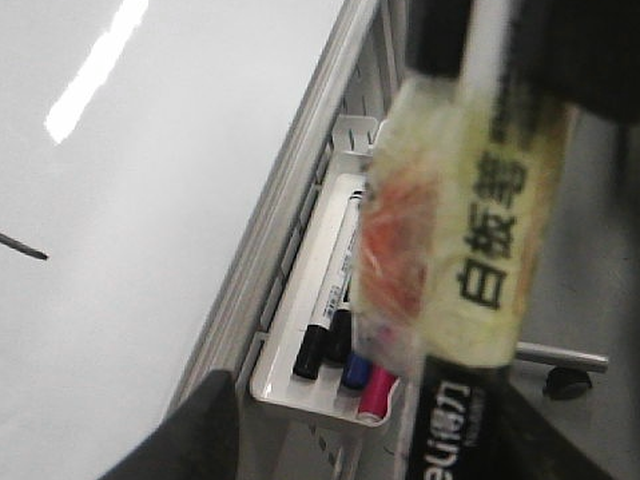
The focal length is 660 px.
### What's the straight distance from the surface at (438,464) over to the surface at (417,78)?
5.8 cm

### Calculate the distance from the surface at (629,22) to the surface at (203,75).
20.3 cm

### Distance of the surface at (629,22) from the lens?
8.5 cm

